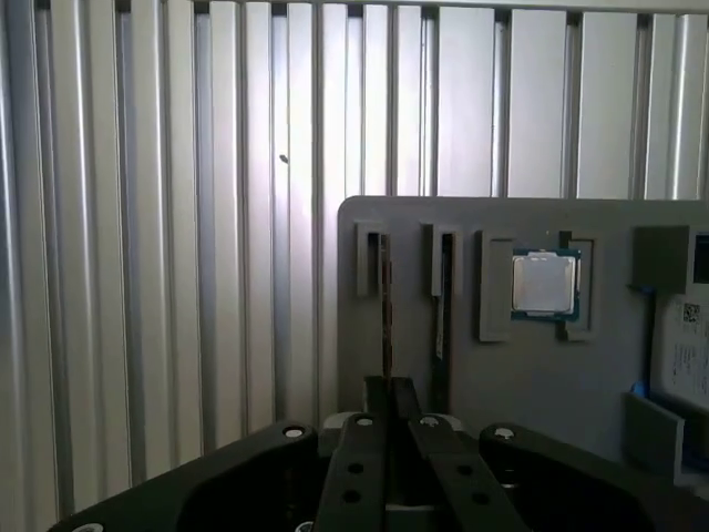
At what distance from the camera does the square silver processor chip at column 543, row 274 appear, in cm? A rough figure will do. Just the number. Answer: 23
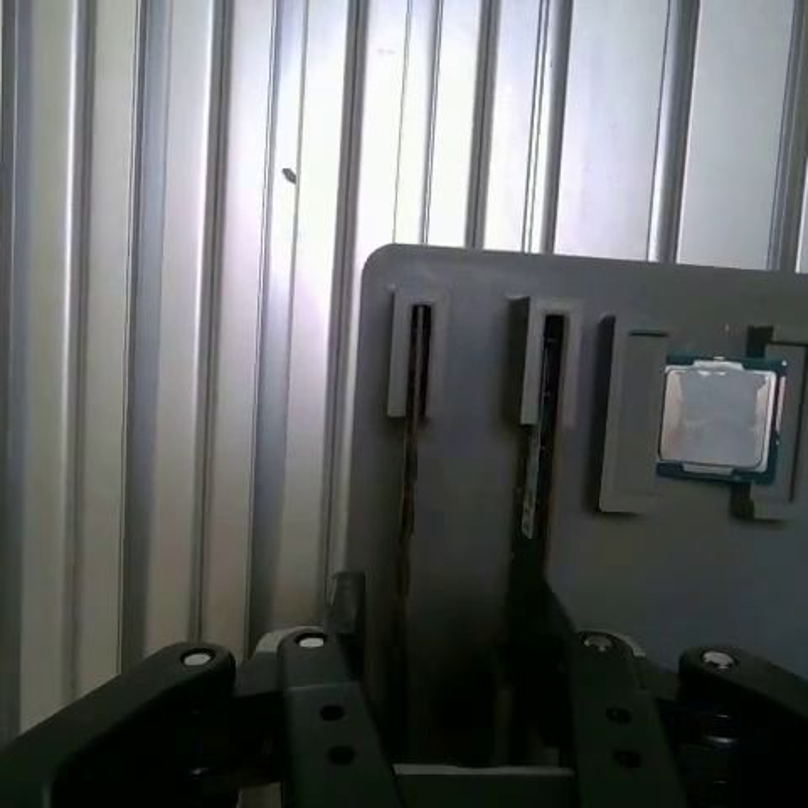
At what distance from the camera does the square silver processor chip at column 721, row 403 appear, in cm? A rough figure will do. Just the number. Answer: 20
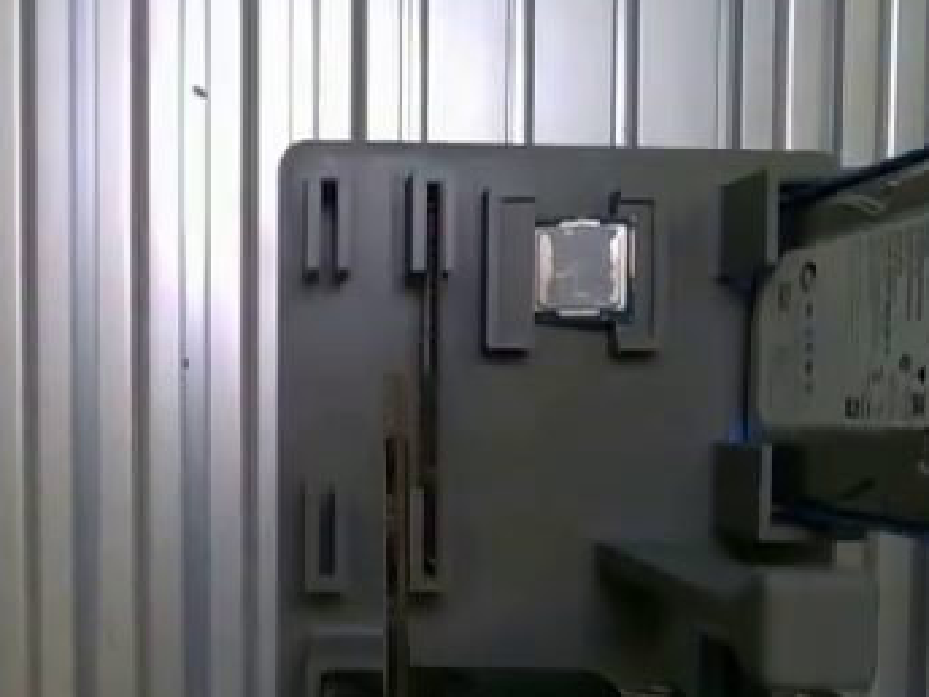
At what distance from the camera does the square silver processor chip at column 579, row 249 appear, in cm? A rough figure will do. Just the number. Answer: 38
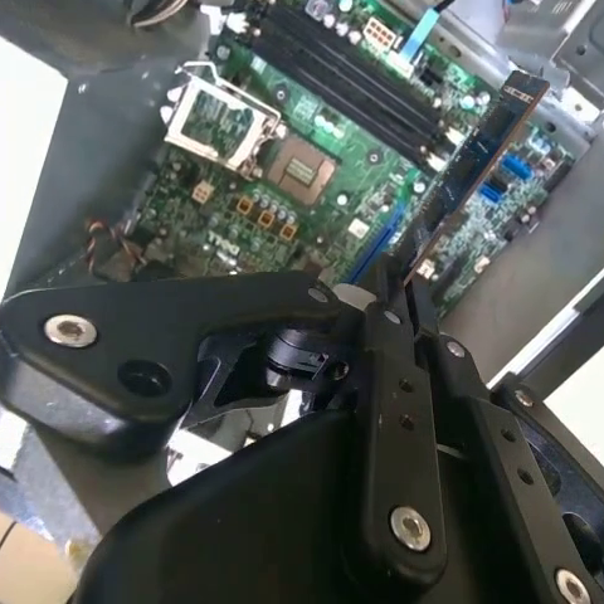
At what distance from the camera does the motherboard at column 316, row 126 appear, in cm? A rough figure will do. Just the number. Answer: 34
